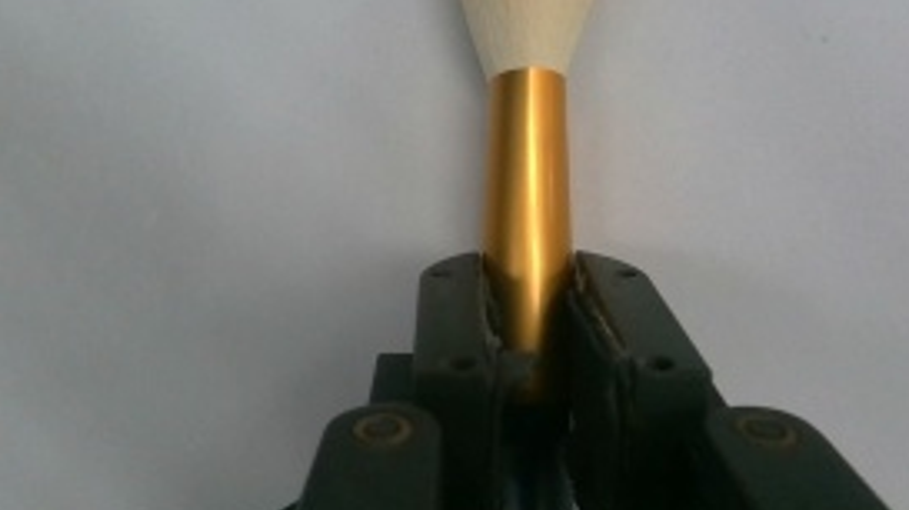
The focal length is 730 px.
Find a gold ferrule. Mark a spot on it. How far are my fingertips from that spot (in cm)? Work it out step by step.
Where the fingertips would meet: at (519, 328), depth ≈ 11.2 cm
Gold ferrule: at (527, 171), depth ≈ 8.9 cm
Forward = object depth - fingertip depth = 8.9 - 11.2 = -2.3 cm
Right of the fingertips ≈ -0.1 cm
Down from the fingertips ≈ -2.1 cm
Total distance = √(forward² + right² + down²) = √((-2.3)² + (-0.1)² + (-2.1)²) = 3.1 cm
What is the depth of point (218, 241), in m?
0.114
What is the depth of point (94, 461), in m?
0.112
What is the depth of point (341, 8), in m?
0.116
